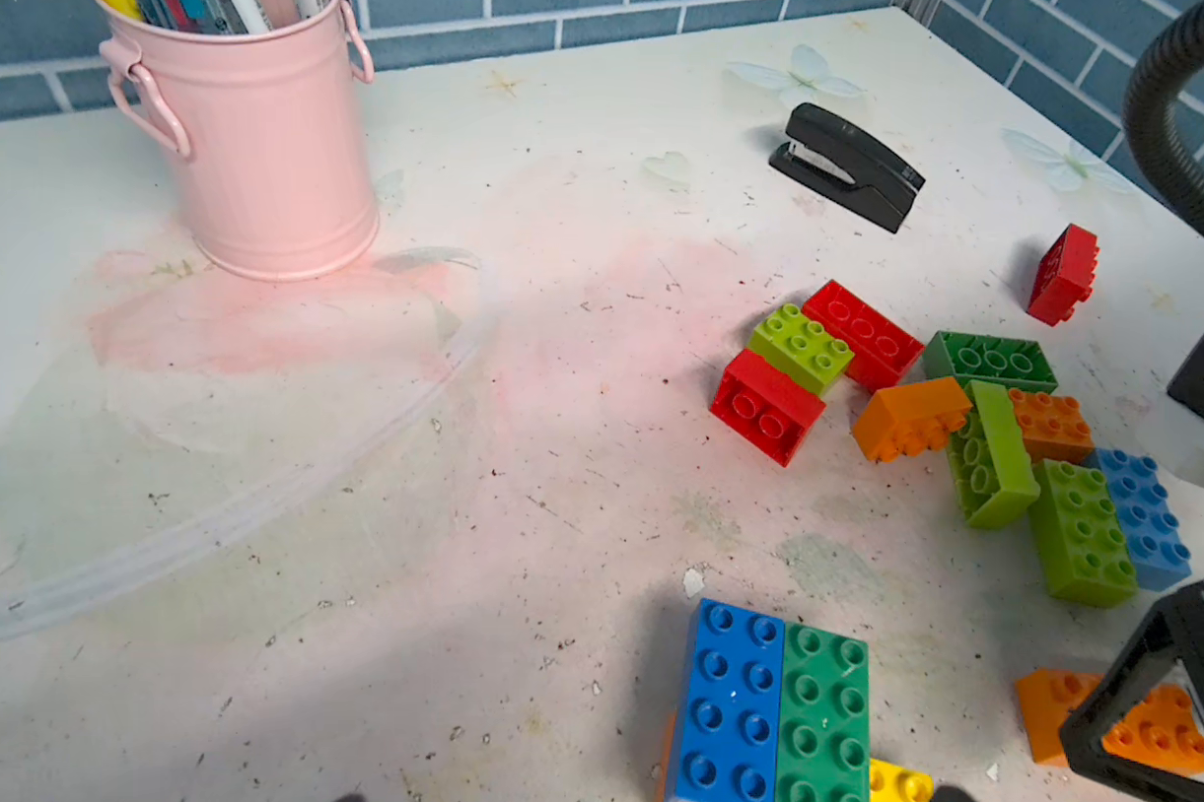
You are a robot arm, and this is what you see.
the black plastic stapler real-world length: 97 mm
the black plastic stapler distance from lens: 451 mm
